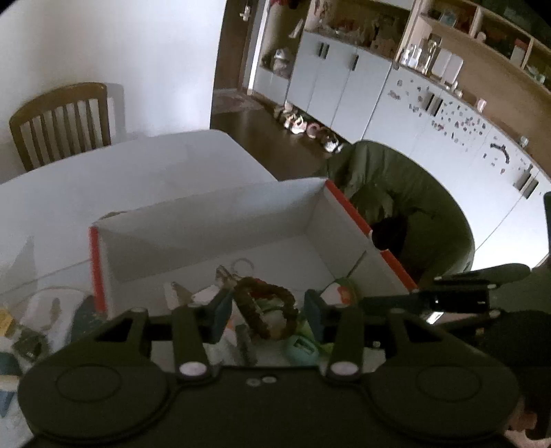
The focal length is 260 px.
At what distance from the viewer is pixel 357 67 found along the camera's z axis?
155.2 cm

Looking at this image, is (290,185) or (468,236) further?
(468,236)

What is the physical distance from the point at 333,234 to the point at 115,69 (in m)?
1.085

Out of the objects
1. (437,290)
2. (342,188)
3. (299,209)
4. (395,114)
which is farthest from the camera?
(395,114)

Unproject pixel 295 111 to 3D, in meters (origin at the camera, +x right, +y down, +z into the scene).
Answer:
(0.236, -1.190, 2.270)

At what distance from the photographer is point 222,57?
226.7 cm

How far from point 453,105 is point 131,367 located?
176.9 centimetres

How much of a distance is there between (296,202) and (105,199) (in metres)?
0.299

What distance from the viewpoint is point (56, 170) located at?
1.188 feet

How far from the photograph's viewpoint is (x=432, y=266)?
537 mm

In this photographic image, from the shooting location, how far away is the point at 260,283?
27.1cm

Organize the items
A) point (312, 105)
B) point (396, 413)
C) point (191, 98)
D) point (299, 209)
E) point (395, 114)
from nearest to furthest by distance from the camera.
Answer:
point (396, 413)
point (299, 209)
point (191, 98)
point (395, 114)
point (312, 105)

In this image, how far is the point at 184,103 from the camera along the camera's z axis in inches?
42.65

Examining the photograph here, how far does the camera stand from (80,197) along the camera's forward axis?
0.336 m

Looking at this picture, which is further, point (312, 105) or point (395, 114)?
point (312, 105)

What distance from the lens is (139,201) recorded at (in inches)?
14.13

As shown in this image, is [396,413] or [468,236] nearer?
[396,413]

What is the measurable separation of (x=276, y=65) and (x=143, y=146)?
2.379 meters

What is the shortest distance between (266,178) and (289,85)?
2.202m

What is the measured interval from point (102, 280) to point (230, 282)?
131 millimetres

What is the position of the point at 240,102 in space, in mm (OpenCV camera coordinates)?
(-322, -1392, 2445)

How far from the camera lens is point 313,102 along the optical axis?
6.722ft

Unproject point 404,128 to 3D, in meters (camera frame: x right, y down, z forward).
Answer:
(0.912, -0.725, 1.469)
